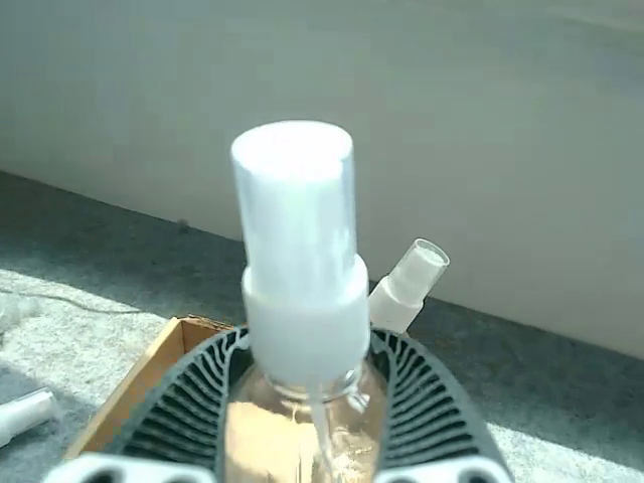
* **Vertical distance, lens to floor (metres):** 0.241
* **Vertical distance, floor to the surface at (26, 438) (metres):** 0.000
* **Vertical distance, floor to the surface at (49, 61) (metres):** 0.124
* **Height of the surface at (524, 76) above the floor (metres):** 0.192
